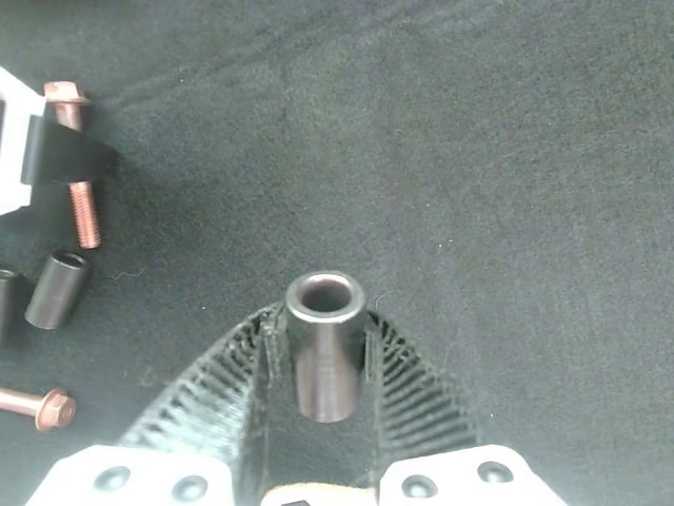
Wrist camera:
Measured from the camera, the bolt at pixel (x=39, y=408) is 24.2 centimeters away.
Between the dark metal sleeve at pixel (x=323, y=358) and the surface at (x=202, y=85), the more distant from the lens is the surface at (x=202, y=85).
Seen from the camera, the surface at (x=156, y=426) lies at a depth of 8.6 centimeters.
